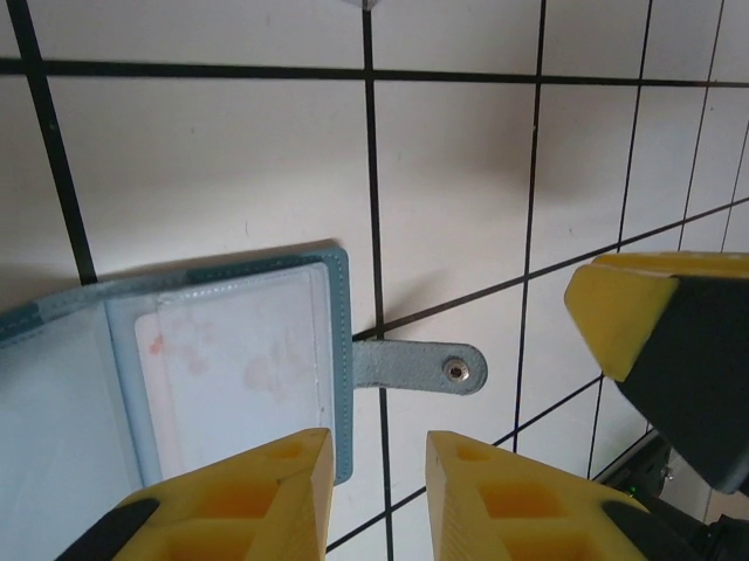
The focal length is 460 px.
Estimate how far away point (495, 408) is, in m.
0.266
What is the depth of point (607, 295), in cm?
13.7
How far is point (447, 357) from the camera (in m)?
0.182
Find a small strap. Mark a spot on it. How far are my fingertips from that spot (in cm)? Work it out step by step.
Where the fingertips would meet: at (379, 451), depth ~ 9.4 cm
Small strap: at (402, 365), depth ~ 18.9 cm
Ahead = object depth - fingertip depth = 18.9 - 9.4 = 9.5 cm
Right of the fingertips ~ 1.1 cm
Down from the fingertips ~ -0.1 cm
Straight-line distance = sqrt(ahead**2 + right**2 + down**2) = sqrt(9.5**2 + 1.1**2 + (-0.1)**2) = 9.6 cm
